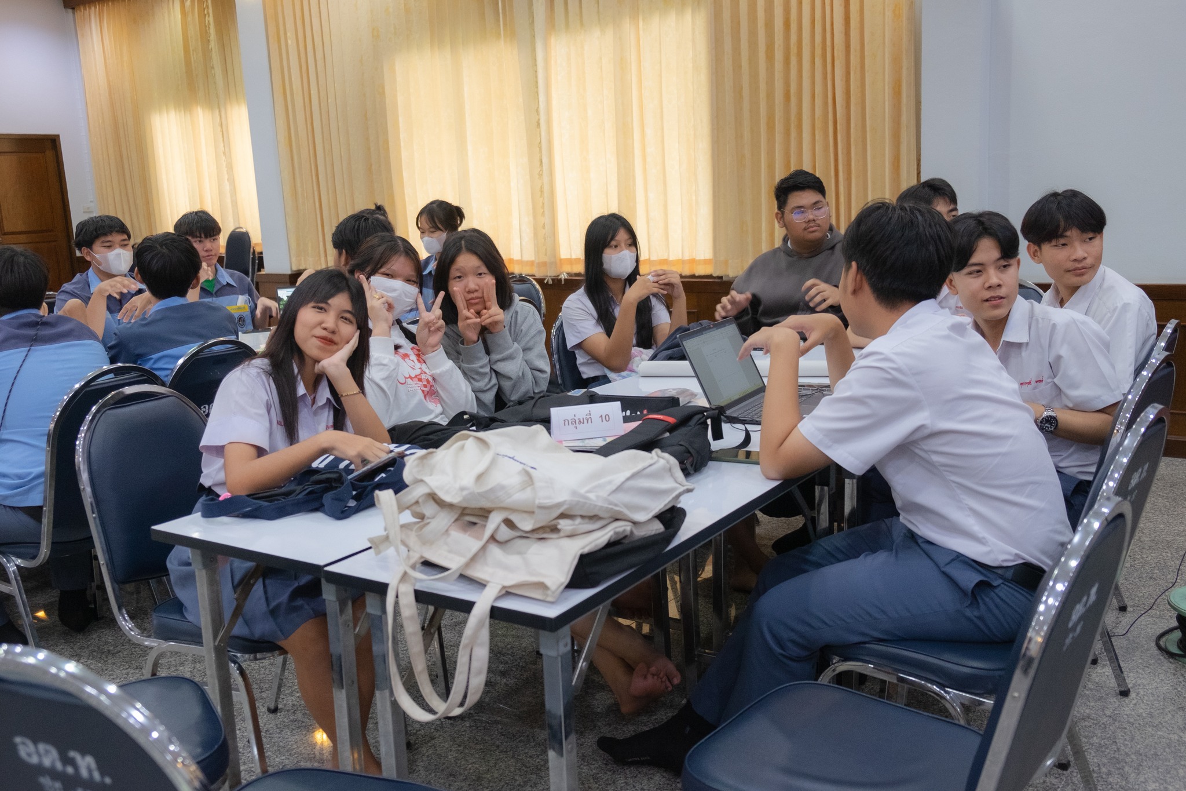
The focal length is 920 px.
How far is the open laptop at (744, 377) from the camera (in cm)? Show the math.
Endpoints: (685, 333), (804, 415)
Physical size ≈ 35.1 cm
Size in pixels = sqrt((804 - 685)^2 + (415 - 333)^2) = 145 px
Depth = focal length * physical size / size in pixels = 920 * 35.1 / 145 = 222.7 cm
